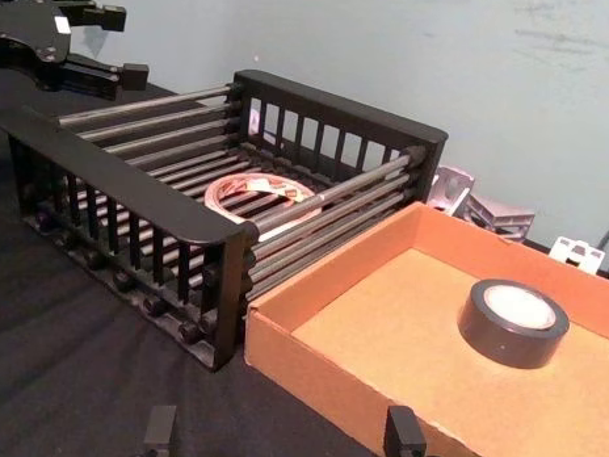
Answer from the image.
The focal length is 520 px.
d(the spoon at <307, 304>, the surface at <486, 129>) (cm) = can't see any spoon
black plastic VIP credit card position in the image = not in view
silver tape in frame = YES
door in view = NO
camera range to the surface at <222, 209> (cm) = 38.9
